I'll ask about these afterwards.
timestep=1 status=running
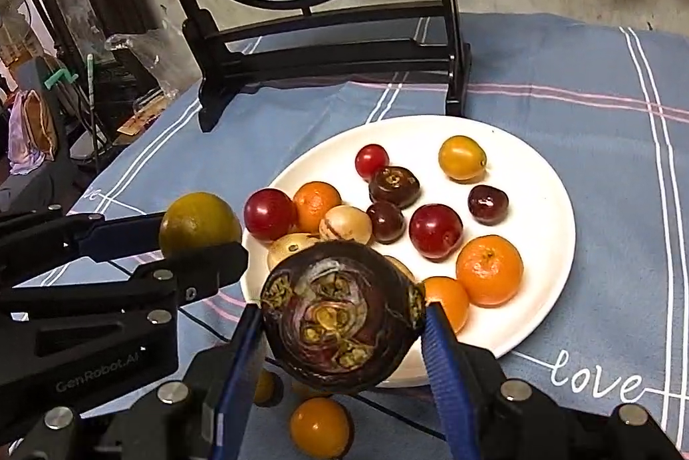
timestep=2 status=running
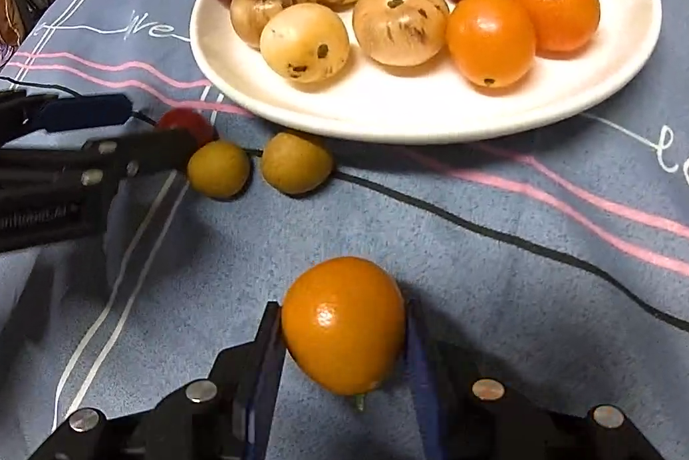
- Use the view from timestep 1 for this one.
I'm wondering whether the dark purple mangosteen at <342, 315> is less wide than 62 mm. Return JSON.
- {"result": true}
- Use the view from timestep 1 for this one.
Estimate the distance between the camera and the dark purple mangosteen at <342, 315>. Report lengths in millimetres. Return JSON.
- {"result_mm": 105}
